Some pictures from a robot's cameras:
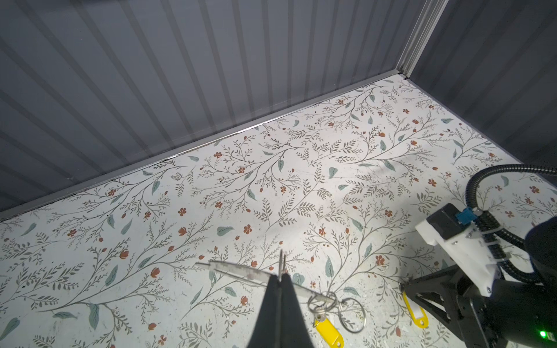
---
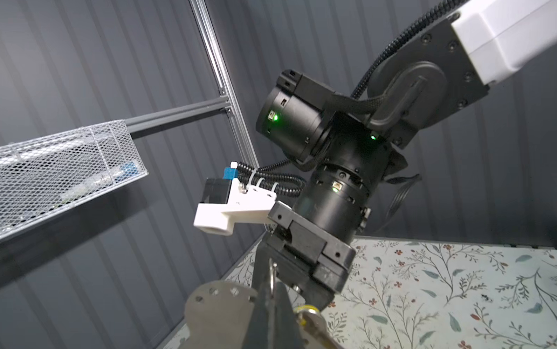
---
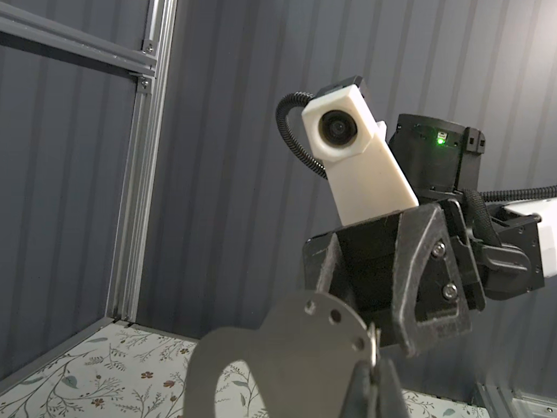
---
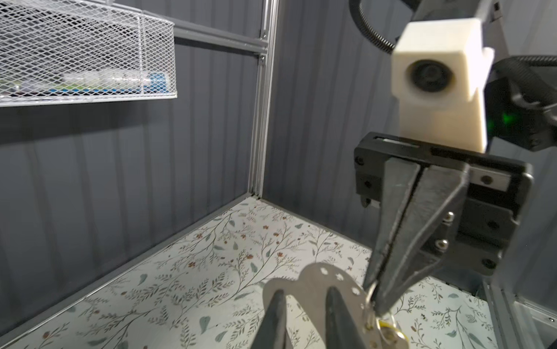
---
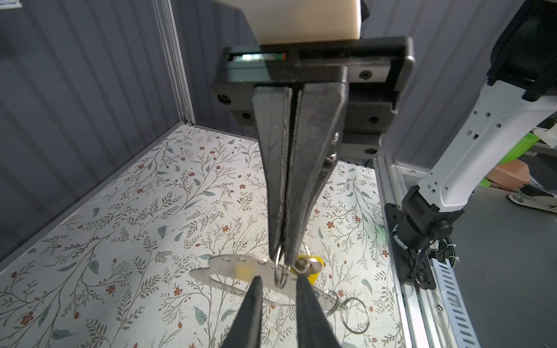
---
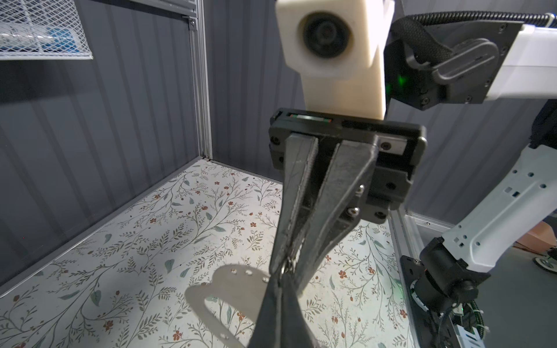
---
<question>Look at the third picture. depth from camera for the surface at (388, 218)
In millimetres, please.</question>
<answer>200 mm</answer>
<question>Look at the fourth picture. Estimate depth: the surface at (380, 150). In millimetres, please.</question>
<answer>163 mm</answer>
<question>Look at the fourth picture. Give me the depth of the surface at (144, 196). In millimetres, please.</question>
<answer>593 mm</answer>
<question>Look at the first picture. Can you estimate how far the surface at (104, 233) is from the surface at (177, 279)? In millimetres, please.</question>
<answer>186 mm</answer>
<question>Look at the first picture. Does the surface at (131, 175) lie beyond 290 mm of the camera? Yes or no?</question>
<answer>yes</answer>
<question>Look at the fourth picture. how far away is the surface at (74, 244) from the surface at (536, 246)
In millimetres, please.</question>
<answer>970 mm</answer>
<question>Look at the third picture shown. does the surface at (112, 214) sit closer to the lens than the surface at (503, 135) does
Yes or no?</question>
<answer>no</answer>
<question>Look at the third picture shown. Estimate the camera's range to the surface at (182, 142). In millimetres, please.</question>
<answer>772 mm</answer>
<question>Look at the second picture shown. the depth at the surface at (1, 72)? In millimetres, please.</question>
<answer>387 mm</answer>
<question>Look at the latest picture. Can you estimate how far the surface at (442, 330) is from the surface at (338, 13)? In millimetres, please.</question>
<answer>537 mm</answer>
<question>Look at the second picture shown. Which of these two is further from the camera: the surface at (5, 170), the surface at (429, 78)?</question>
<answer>the surface at (5, 170)</answer>
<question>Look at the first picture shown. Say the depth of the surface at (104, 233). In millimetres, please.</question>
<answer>384 mm</answer>
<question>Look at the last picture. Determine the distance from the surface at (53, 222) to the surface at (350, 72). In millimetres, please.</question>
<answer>622 mm</answer>
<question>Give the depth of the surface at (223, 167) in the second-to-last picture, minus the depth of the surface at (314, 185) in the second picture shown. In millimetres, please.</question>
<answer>379 mm</answer>
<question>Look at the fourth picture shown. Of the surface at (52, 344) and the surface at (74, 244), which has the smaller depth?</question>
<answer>the surface at (52, 344)</answer>
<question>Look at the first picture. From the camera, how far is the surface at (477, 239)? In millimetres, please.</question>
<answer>227 mm</answer>
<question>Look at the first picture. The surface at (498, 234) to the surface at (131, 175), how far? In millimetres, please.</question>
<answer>637 mm</answer>
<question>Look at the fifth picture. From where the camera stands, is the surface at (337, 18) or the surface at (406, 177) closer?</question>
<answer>the surface at (337, 18)</answer>
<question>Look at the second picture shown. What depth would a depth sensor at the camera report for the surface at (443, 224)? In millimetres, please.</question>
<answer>597 mm</answer>
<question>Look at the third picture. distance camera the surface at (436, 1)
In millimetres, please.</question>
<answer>585 mm</answer>
